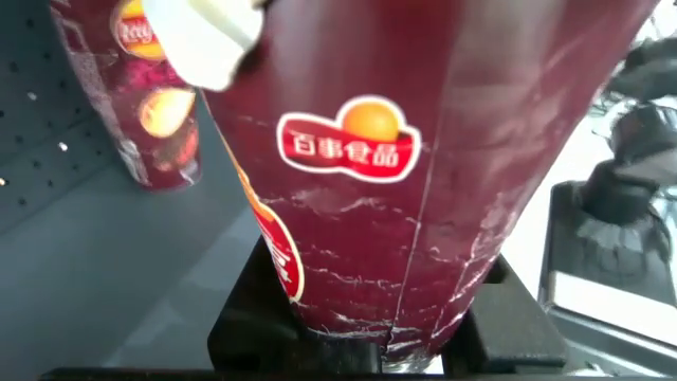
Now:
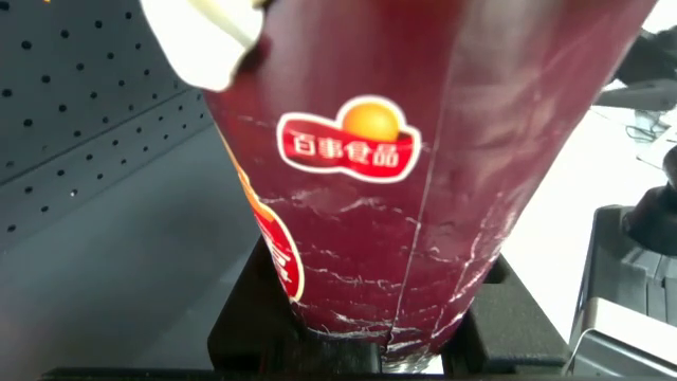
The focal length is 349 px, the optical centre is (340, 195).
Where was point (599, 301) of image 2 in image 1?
[557, 274]
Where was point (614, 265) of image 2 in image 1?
[570, 238]
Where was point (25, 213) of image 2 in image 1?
out of view
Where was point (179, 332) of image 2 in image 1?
[123, 356]
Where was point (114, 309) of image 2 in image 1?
[49, 339]
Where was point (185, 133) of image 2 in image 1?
hidden
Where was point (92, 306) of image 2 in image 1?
[22, 339]
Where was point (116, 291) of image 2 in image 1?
[51, 319]
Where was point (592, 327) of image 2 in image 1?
[553, 301]
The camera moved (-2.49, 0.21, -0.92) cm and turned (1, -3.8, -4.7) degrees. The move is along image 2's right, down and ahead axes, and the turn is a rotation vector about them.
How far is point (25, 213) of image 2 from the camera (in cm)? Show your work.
In image 1: out of view, so can't triangulate
Depth by eye ~ 28.1 cm
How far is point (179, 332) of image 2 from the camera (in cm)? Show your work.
In image 1: (123, 356)
Lens distortion: small
Corrected for the turn = (123, 356) rotated by (-1, 3.8, 4.7) degrees = (140, 340)
Shift in x = 140 - 179 = -39 px
Pixels from centre = 140 - 340 = -200 px
Depth = (focal length * move right - pixels from centre * move ahead) / shift = (349 * (-2.49) - (-200) * (-0.92)) / (-39) = (-869.01 - 184) / (-39) = -1053.01 / (-39) = 27.0 cm
